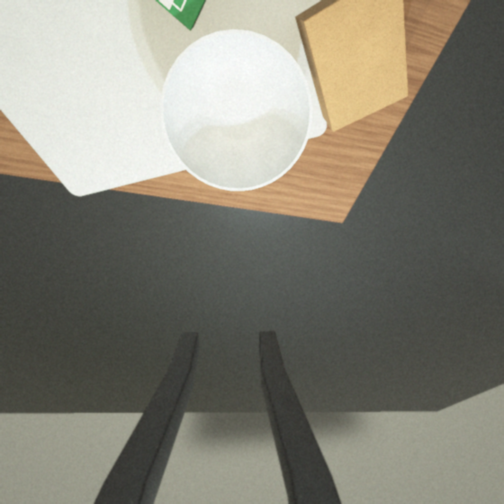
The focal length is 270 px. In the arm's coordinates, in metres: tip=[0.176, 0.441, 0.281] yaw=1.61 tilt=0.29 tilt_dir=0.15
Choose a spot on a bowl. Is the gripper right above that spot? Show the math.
Bowl: pixel (236, 110)
Where the gripper would land: (229, 123)
Gap right in the picture ≈ 0.010 m
Gap up in the picture ≈ 0.017 m
Picture right, in the arm's axes = (cos(yaw), sin(yaw)) = (cos(1.61), sin(1.61)) = (-0.039, 0.999)
Picture up, in the arm's axes = (-sin(yaw), cos(yaw)) = (-0.999, -0.039)
Move = gap right × picture right + gap up × picture up = 0.010 × (-0.039, 0.999) + 0.017 × (-0.999, -0.039) = (-0.017, 0.009) m
Target = tip + move = (0.176, 0.441) + (-0.017, 0.009) = (0.159, 0.450) m
Length of the move = √((-0.017)² + 0.009²) = 0.019 m
Lined up (within 0.02 m)? 0.019 < 0.02, so yes
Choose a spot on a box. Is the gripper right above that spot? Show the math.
Box: pixel (355, 56)
Where the gripper would land: (229, 123)
Gap right in the picture ≈ 0.139 m
Gap up in the picture ≈ 0.087 m
Picture right, in the arm's axes = (cos(yaw), sin(yaw)) = (cos(1.61), sin(1.61)) = (-0.039, 0.999)
Picture up, in the arm's axes = (-sin(yaw), cos(yaw)) = (-0.999, -0.039)
Move = gap right × picture right + gap up × picture up = 0.139 × (-0.039, 0.999) + 0.087 × (-0.999, -0.039) = (-0.092, 0.135) m
Target = tip + move = (0.176, 0.441) + (-0.092, 0.135) = (0.084, 0.576) m
Length of the move = √((-0.092)² + 0.135²) = 0.163 m
Lined up (within 0.02 m)? 0.163 ≥ 0.02, so no
